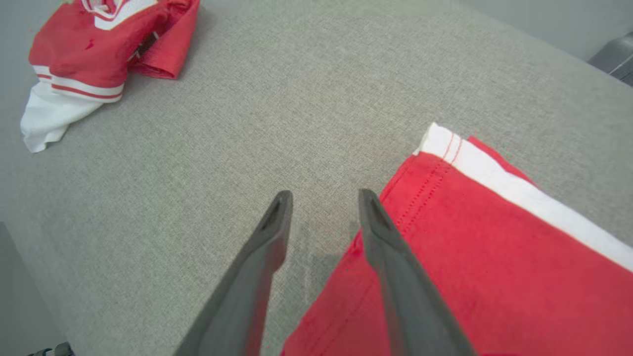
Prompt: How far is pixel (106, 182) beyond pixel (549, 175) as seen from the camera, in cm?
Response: 4.7 centimetres

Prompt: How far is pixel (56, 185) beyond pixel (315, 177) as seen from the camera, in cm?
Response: 4.2 centimetres

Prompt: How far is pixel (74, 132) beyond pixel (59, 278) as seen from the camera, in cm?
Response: 3.4 centimetres

